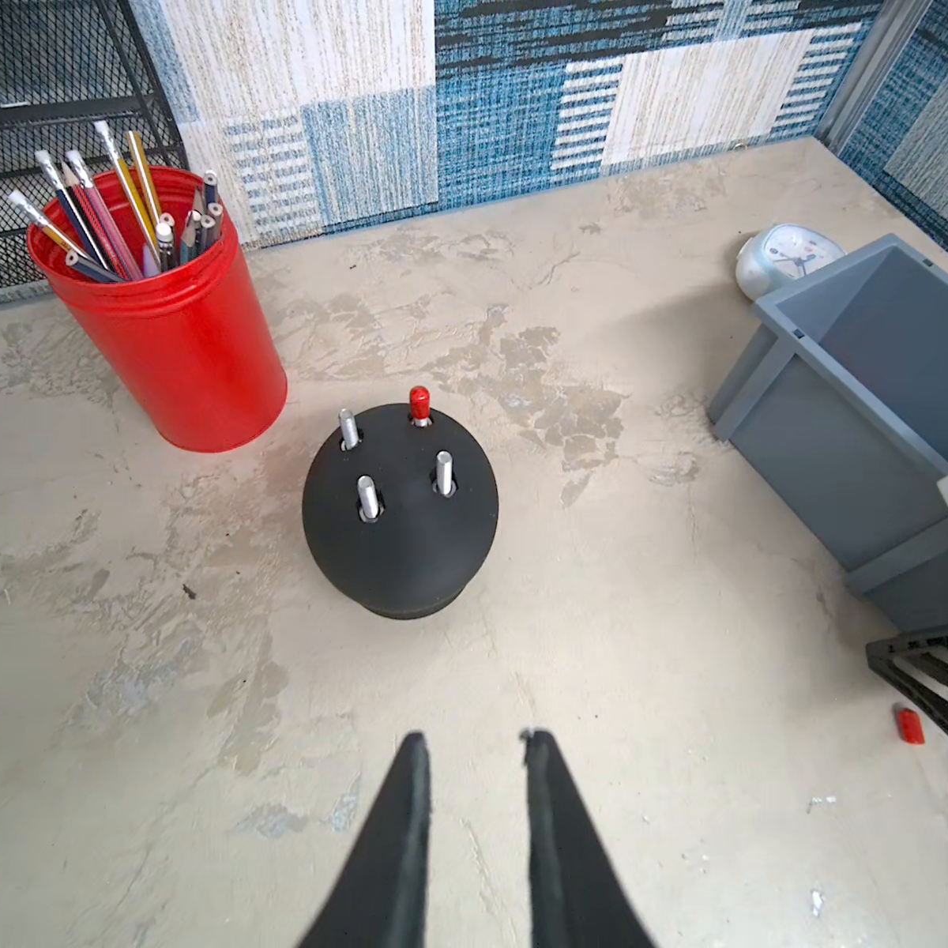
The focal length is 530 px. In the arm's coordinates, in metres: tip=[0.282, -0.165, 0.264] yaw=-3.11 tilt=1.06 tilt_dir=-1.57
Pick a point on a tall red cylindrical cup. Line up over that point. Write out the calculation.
Tall red cylindrical cup: pixel (178, 330)
Going straight down, the gripper lands at: (459, 816)
Error right in the image ≈ -0.172 m
Error up in the image ≈ 0.226 m
Image right, in the arm's axes = (cos(yaw), sin(yaw)) = (cos(-3.11), sin(-3.11)) = (-1.000, -0.032)
Image up, in the arm's axes = (-sin(yaw), cos(yaw)) = (0.032, -1.000)
Move = error right · image right + error up · image up = -0.172 · (-1.000, -0.032) + 0.226 · (0.032, -1.000) = (0.179, -0.220) m
Goal = tip + move = (0.282, -0.165) + (0.179, -0.220) = (0.461, -0.385) m
Distance to move = √(0.179² + (-0.220)²) = 0.284 m
Lined up before moving (within 0.02 m)? 0.284 ≥ 0.02, so no
